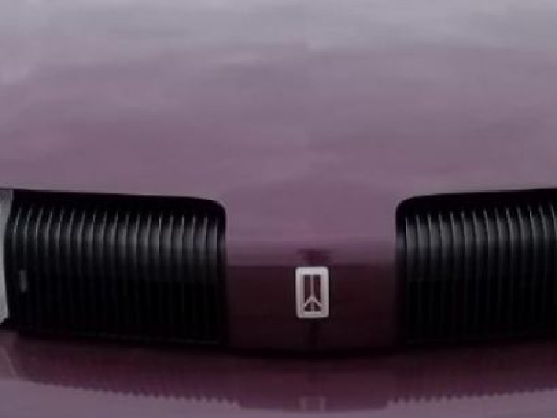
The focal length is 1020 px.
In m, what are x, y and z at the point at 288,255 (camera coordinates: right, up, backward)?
(0.01, -0.06, -1.34)

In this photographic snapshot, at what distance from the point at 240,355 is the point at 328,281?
0.17 meters

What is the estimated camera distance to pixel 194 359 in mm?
1417

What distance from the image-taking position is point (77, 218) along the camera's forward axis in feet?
4.65

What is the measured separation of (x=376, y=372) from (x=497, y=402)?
16cm

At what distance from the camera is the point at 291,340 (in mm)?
1390

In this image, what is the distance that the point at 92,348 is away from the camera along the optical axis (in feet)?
4.75

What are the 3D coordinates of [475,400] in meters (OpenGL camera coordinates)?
(0.26, -0.25, -1.35)

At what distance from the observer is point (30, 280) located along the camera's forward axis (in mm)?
1442

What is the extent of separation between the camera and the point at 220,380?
1.39 meters

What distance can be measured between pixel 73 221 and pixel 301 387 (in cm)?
38

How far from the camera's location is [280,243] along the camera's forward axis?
4.40ft

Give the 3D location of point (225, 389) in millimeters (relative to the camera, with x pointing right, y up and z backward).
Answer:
(-70, -239, -1371)

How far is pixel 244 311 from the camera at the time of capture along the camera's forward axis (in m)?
1.38

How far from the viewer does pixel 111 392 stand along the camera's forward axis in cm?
138
